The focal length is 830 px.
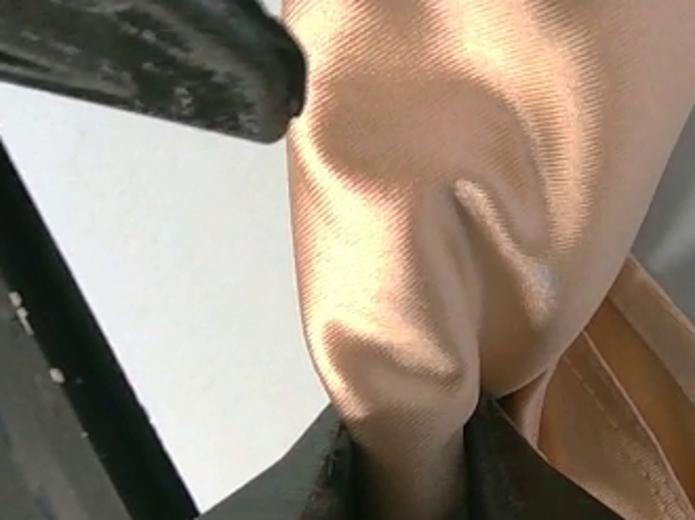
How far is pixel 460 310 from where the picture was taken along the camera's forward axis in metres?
0.110

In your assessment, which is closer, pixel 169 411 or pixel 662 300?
pixel 662 300

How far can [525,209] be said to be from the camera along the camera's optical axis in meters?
0.107

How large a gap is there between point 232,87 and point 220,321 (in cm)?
13.6

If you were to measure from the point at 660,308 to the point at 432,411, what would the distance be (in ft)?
0.126

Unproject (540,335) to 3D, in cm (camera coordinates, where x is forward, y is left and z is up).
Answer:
(11.6, -2.8, -1.1)

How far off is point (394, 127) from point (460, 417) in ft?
0.137

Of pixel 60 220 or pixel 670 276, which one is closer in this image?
pixel 670 276

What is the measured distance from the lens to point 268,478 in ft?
0.330

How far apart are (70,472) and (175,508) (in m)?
0.053

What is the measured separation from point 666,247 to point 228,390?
0.128 meters

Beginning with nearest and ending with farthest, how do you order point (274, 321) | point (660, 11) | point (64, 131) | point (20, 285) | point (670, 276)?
point (660, 11), point (670, 276), point (274, 321), point (64, 131), point (20, 285)

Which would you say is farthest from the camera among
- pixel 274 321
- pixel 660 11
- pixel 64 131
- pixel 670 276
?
pixel 64 131

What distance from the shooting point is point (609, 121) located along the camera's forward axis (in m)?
0.102

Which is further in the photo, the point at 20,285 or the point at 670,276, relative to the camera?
the point at 20,285

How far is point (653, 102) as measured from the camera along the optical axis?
104mm

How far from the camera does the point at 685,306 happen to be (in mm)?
118

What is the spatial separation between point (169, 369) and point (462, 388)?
0.135 meters

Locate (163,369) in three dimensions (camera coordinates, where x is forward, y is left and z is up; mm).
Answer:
(233, 51, -31)

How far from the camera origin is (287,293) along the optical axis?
185 mm

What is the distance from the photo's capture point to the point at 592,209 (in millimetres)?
107

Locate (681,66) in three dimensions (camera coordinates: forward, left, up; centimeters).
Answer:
(10.4, -4.3, 2.5)

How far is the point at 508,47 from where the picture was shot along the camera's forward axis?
0.099 meters
